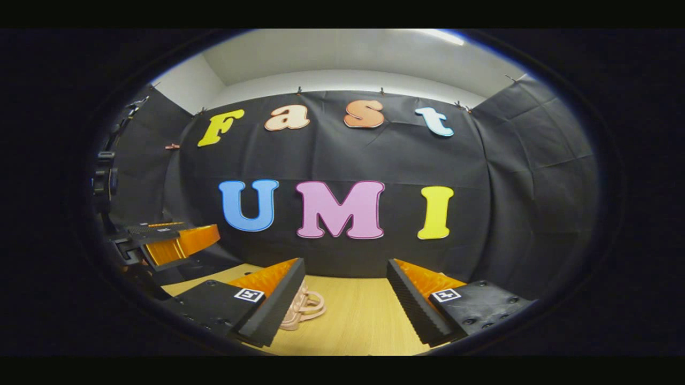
[INFO] distance from camera to the spot at x=208, y=184: 22.3 inches
[INFO] depth to the spot at x=334, y=290: 25.6 inches
[INFO] distance between the spot at x=280, y=116 and the spot at x=315, y=95: 8.7 inches
